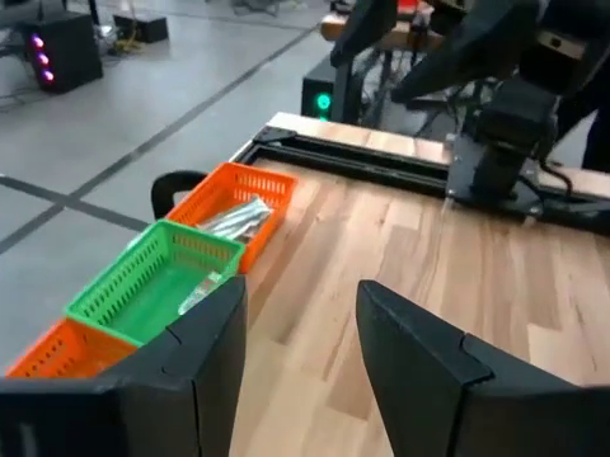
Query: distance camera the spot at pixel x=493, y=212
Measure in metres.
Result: 0.599 m
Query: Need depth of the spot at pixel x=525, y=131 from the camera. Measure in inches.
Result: 20.7 in
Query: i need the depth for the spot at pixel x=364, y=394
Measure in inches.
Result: 14.7 in
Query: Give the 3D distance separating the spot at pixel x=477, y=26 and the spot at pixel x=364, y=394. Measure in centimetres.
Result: 29.9 cm
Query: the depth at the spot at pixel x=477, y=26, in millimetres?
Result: 232 mm
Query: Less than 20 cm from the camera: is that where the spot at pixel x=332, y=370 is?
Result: nope
